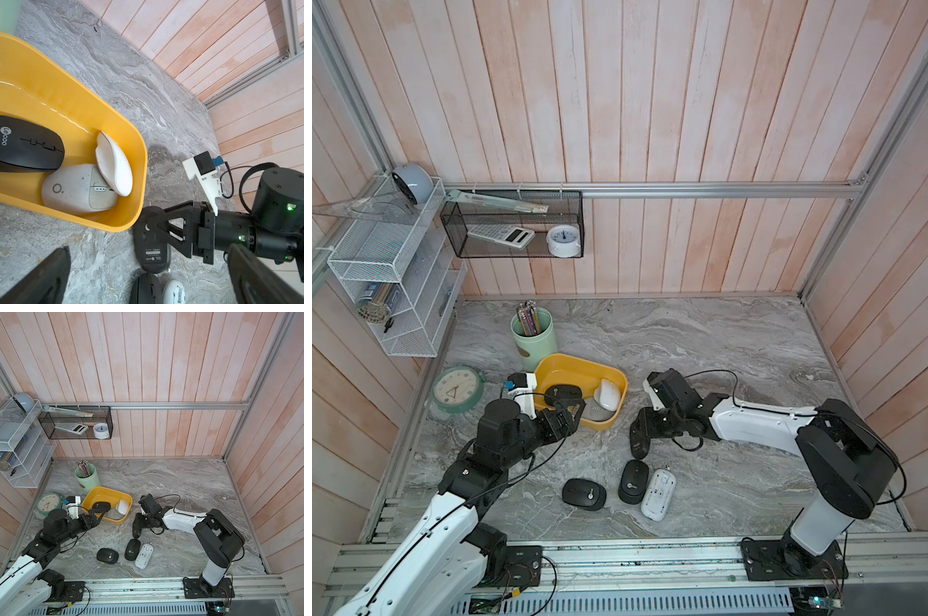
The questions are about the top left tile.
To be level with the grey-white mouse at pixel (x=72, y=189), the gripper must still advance 10.9 cm.
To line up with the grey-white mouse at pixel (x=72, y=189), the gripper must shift left.
